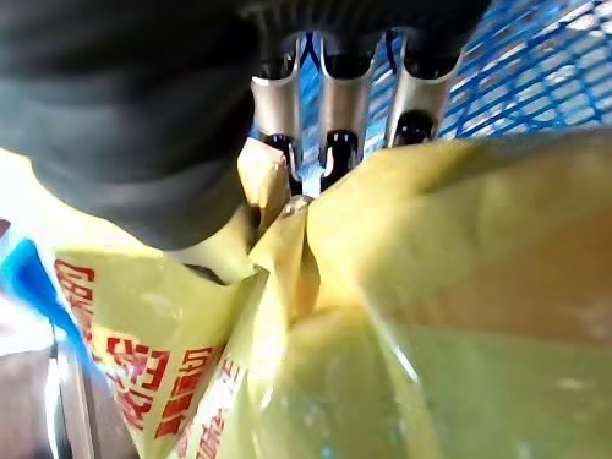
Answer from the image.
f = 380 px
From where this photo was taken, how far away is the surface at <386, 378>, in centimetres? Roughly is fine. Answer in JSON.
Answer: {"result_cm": 8}
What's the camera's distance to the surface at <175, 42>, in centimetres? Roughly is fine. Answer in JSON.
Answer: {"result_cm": 6}
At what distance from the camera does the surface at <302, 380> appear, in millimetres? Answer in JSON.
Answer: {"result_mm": 88}
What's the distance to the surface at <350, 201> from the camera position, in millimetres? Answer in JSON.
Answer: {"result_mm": 107}
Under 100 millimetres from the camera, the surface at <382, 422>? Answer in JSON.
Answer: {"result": true}
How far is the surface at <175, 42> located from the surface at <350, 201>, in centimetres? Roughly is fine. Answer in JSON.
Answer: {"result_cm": 6}
